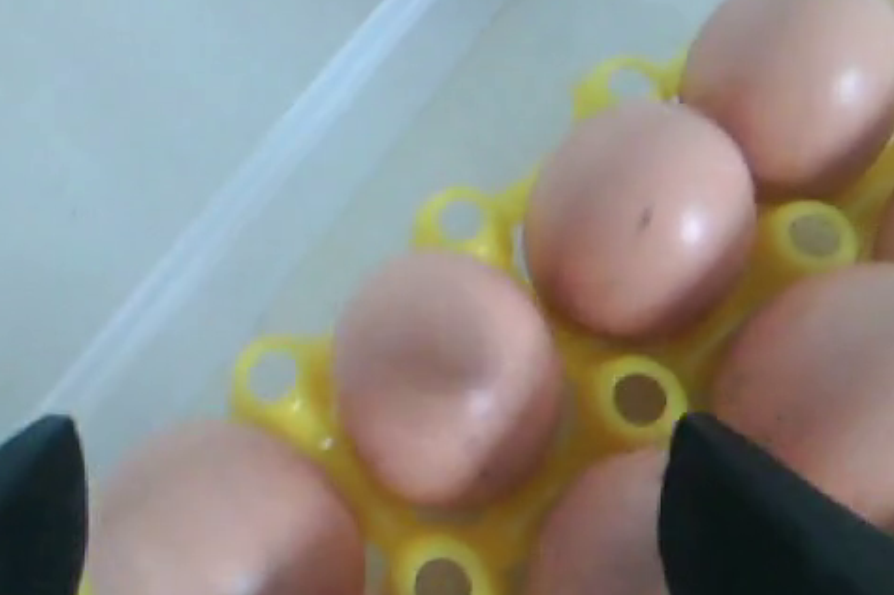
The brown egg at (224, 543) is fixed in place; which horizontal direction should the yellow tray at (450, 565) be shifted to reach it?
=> left
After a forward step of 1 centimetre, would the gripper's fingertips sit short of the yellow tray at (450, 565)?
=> yes
